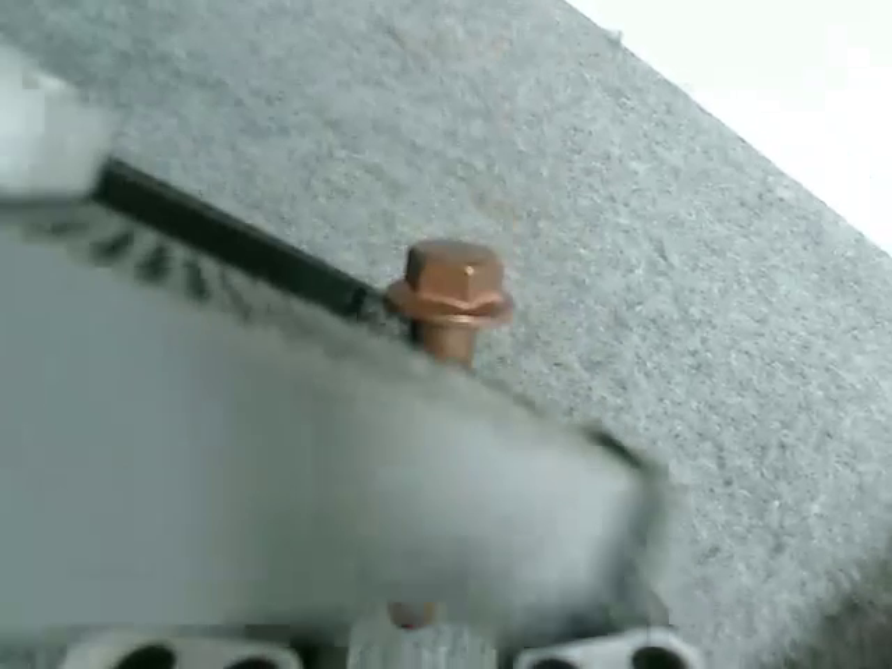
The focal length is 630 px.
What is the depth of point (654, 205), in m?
0.332
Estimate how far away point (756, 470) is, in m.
0.246
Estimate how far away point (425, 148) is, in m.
0.294
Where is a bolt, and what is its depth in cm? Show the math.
Position in the image: (450, 293)
Edge pixels: (407, 256), (488, 325)
Size in the image = sqrt((488 - 407)^2 + (325 - 256)^2) = 106 px
Real size ≈ 1.5 cm
Distance = focal length * real size / size in the image = 630 * 1.5 / 106 = 8.9 cm
